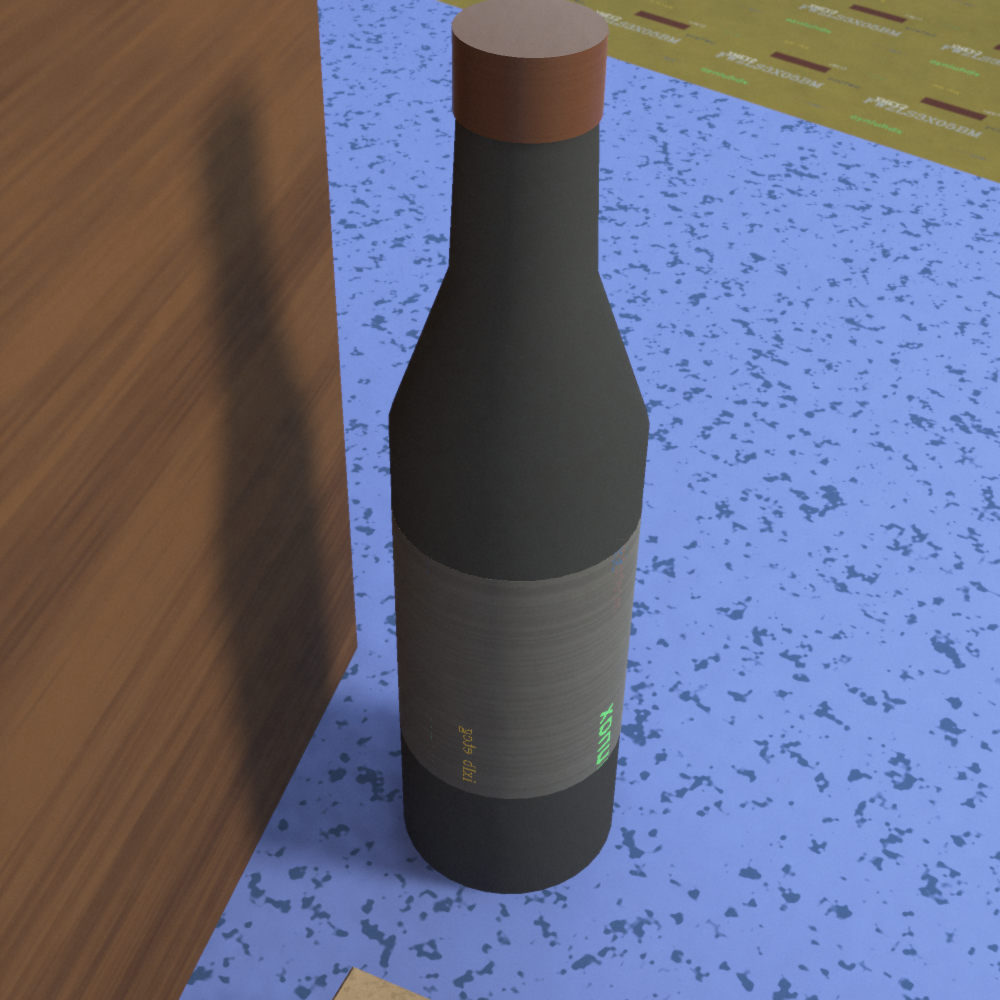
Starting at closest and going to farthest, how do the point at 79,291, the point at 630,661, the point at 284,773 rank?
the point at 79,291 → the point at 284,773 → the point at 630,661

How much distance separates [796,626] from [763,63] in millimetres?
2465

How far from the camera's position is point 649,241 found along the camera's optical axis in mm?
689

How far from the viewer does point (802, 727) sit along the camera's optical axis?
46.3 centimetres

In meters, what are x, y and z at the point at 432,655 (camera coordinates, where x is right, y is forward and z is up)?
(-0.016, 0.366, -0.037)

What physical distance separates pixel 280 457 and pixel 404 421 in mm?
60

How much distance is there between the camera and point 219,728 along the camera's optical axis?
380 mm

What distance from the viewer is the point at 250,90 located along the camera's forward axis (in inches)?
12.84

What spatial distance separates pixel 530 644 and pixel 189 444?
0.090 m

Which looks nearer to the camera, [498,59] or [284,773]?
[498,59]

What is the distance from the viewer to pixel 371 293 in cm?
65.1

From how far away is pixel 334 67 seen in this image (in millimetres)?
831

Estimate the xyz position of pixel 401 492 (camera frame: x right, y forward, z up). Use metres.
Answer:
(-0.022, 0.345, 0.002)

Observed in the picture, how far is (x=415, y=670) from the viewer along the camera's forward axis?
0.377 metres

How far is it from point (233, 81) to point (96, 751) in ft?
0.464

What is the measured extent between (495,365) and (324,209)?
91mm

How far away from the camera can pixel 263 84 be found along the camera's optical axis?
0.332 m

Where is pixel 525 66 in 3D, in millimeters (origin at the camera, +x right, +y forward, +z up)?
(5, 280, 80)

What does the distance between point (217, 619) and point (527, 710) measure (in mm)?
78

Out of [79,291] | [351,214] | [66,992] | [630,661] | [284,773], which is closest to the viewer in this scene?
[79,291]

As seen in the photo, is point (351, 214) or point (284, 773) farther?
point (351, 214)

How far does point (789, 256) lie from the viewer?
68.1 centimetres
